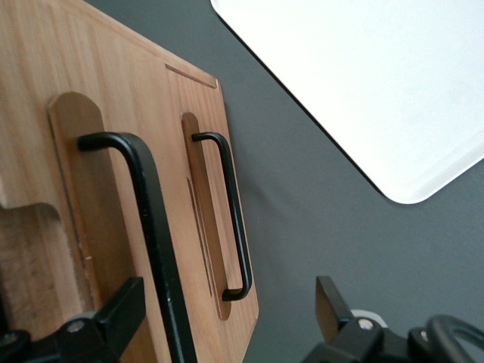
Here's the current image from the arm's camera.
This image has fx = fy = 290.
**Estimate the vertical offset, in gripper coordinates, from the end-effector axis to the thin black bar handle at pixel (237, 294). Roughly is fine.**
You'd move 3 in down.

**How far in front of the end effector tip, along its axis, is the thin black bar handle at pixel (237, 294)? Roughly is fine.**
It's 5 in.

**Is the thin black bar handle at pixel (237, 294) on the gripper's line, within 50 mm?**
no

